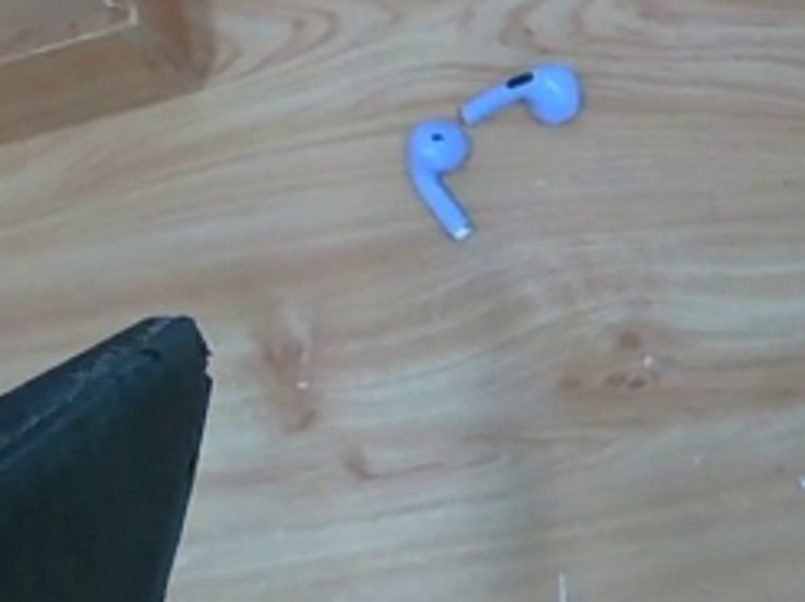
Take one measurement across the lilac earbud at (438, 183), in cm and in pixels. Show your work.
Physical size ~ 2.6 cm
Edge pixels: (438, 122), (438, 217)
Size in pixels = 217 - 122 = 95 px
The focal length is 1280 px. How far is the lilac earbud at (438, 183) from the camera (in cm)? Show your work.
Depth = focal length * physical size / size in pixels = 1280 * 2.6 / 95 = 35.0 cm
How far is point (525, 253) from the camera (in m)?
0.35
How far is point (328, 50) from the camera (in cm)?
36.5
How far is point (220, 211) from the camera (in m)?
0.35
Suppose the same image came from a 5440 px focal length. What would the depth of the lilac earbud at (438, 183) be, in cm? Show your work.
Depth = focal length * physical size / size in pixels = 5440 * 2.6 / 95 = 148.9 cm
